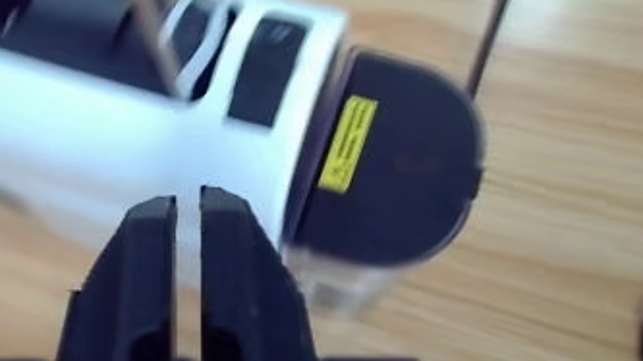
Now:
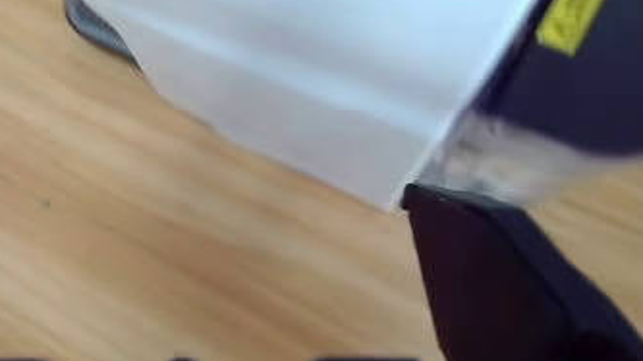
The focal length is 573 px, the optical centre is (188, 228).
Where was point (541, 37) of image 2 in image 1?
[321, 183]
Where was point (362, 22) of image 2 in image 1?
[183, 188]
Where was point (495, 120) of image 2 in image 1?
[302, 249]
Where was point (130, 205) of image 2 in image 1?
[44, 340]
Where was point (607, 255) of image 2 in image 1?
[457, 327]
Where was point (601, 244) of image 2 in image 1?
[451, 318]
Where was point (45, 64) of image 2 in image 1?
out of view
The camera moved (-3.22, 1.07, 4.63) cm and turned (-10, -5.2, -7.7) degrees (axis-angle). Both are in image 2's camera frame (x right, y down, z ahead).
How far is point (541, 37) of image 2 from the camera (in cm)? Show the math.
In image 1: (321, 183)
Lens distortion: small
Without the rotation = (321, 183) rotated by (10, 5.2, 7.7) degrees = (394, 101)
Shift in x = 394 − 541 = -147 px
Pixels from centre = 394 − 188 = 206 px
Depth = (focal length × move right − pixels from centre × move ahead) ÷ shift = (573 × (-3.22) − 206 × 4.63) ÷ (-147) = (-1845.06 − 953.78) ÷ (-147) = -2798.84 ÷ (-147) = 19.0 cm
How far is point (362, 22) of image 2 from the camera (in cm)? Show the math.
In image 1: (183, 188)
Lens distortion: small
Without the rotation = (183, 188) rotated by (10, 5.2, 7.7) degrees = (248, 88)
Shift in x = 248 − 362 = -114 px
Pixels from centre = 248 − 188 = 60 px
Depth = (focal length × move right − pixels from centre × move ahead) ÷ shift = (573 × (-3.22) − 60 × 4.63) ÷ (-114) = (-1845.06 − 277.8) ÷ (-114) = -2122.86 ÷ (-114) = 18.6 cm
